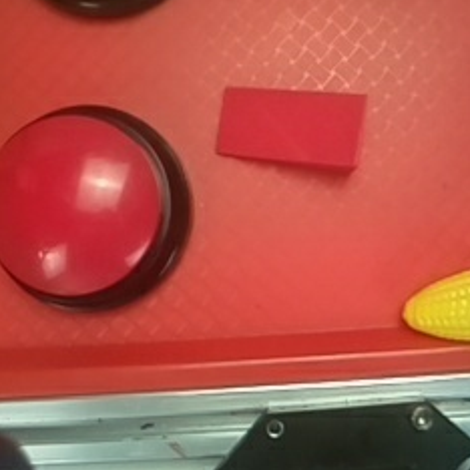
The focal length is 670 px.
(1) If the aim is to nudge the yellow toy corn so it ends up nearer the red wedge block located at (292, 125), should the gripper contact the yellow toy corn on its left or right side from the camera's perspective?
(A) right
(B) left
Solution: A
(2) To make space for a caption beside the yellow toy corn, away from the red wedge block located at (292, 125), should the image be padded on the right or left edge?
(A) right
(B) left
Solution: A
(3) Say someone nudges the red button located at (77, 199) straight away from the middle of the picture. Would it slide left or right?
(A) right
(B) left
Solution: B
